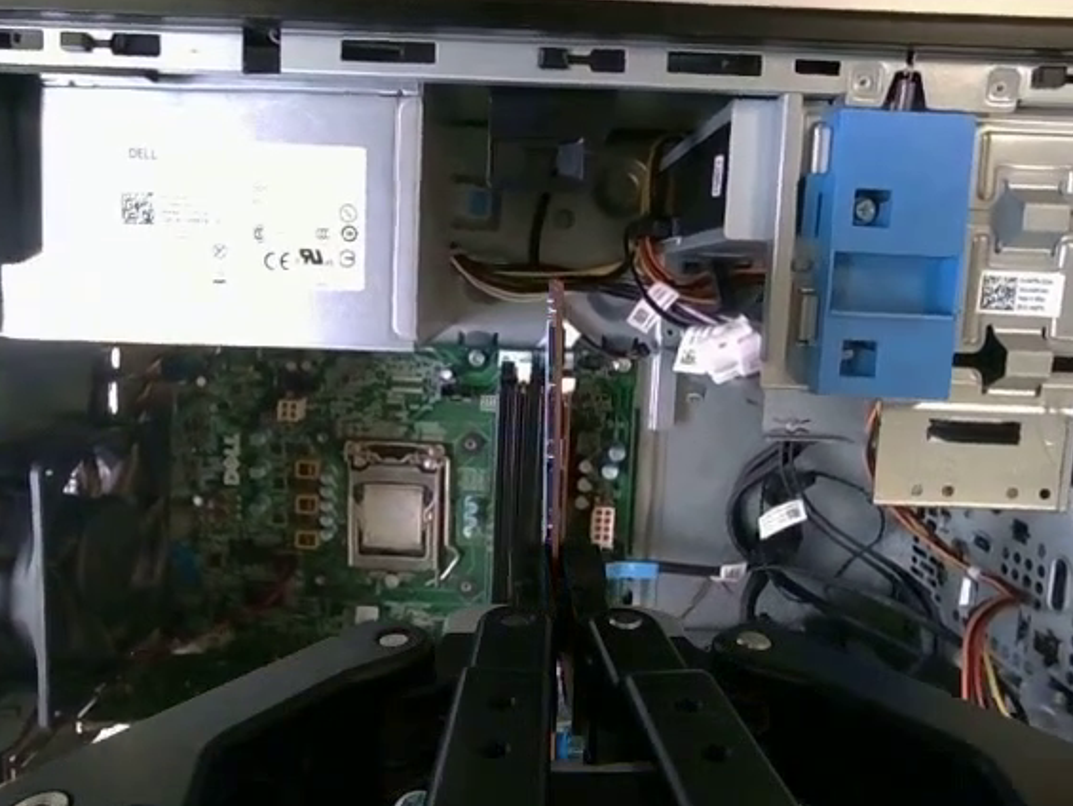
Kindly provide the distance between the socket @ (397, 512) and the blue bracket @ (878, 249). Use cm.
My estimate is 25.3 cm.

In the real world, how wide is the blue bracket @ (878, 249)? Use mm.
Around 47 mm across.

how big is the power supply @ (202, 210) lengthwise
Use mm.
114 mm, roughly.

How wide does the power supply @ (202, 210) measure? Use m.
0.075 m wide.

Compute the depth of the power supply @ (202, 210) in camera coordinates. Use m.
It's 0.227 m away.

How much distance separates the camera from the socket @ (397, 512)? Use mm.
Roughly 379 mm from the viewpoint.

